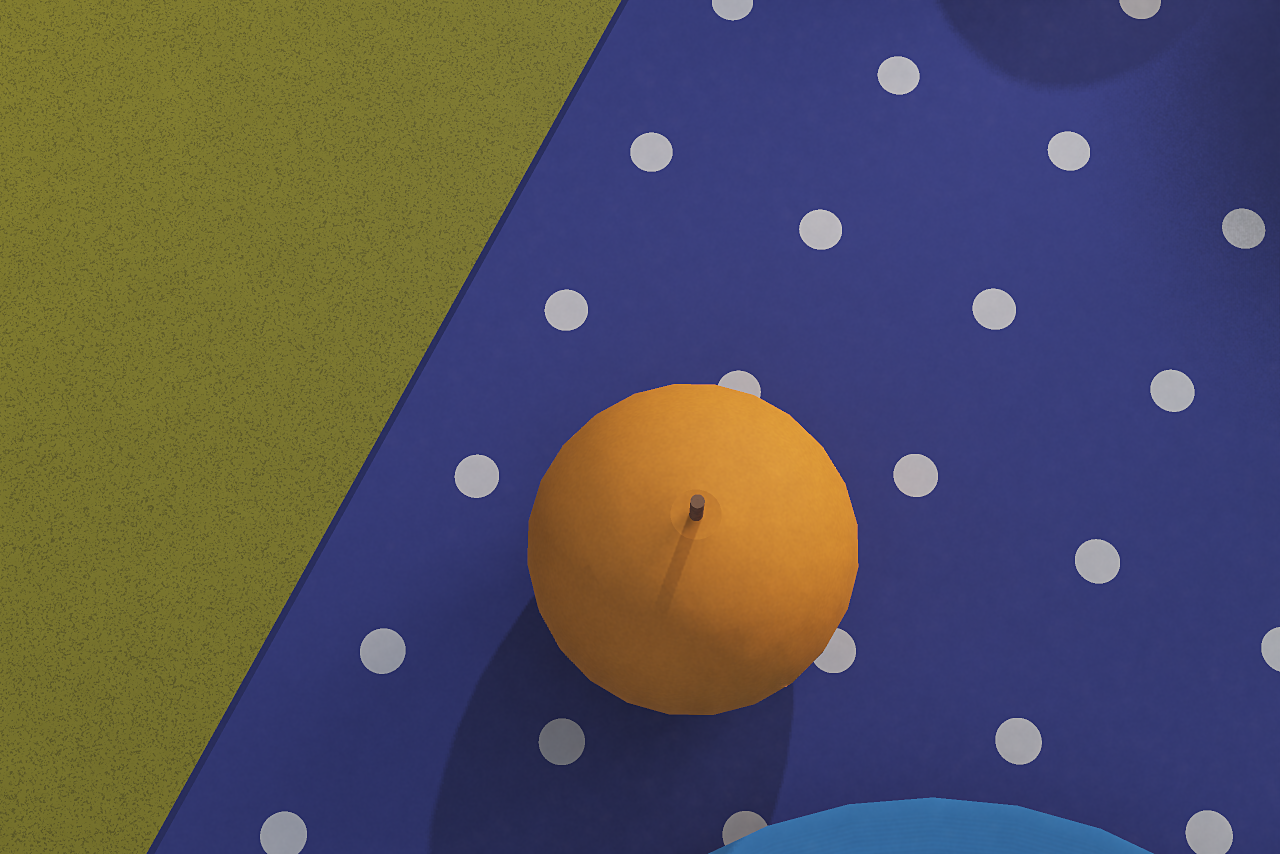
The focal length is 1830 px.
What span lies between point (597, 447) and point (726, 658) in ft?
0.149

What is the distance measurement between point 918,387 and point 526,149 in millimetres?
982

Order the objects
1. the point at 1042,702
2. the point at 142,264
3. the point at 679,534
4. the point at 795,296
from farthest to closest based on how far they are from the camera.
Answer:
the point at 142,264 > the point at 795,296 > the point at 1042,702 > the point at 679,534

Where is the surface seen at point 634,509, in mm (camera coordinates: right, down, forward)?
(-1, 15, 327)

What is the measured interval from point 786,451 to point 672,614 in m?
0.037

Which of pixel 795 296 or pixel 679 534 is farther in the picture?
pixel 795 296

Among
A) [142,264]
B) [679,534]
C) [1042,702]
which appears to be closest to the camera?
[679,534]

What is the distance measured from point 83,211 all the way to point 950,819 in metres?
1.111

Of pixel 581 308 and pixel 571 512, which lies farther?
pixel 581 308

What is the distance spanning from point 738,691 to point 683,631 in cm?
1.9

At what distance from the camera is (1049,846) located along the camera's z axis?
1.153 feet

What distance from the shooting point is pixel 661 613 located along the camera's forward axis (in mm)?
325

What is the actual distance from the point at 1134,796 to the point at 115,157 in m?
1.123

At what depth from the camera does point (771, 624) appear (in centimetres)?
32.8

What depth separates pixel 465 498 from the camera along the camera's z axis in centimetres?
38.7

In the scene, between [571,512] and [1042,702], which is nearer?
[571,512]

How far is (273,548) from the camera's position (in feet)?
4.152

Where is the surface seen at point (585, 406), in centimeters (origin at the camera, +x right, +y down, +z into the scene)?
(-1.2, -0.4, 39.2)

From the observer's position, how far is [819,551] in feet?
1.090

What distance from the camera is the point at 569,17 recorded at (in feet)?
4.508

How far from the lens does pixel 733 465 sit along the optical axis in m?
0.330

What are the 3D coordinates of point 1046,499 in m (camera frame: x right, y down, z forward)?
(0.086, 0.015, 0.387)

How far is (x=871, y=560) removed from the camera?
38.3cm
